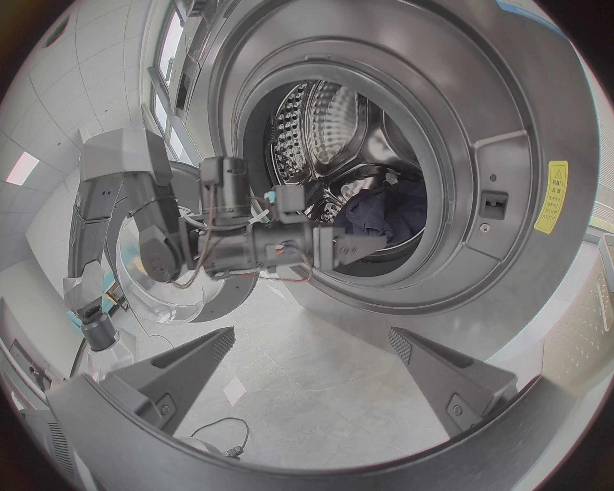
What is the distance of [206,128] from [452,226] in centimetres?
40.8

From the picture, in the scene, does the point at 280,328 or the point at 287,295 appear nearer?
the point at 280,328

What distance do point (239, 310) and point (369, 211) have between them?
2.633 feet

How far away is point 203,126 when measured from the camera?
249mm

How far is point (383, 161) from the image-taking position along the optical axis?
0.37 meters

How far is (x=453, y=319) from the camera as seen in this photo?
16.9cm

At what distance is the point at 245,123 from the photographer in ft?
0.61

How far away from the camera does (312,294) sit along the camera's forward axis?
463mm

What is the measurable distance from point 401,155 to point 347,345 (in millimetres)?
565

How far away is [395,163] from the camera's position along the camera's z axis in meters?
0.36

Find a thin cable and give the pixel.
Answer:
(247, 430)

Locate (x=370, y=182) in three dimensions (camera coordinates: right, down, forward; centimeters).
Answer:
(18.1, -18.1, 45.0)

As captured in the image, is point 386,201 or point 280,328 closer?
point 386,201

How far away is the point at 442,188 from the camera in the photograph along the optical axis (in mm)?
105

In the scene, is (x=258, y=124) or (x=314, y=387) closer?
(x=258, y=124)

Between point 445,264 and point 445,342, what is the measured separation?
0.19 meters

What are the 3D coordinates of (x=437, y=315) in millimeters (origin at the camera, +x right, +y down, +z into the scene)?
(184, 101, 187)

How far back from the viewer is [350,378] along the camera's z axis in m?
0.39
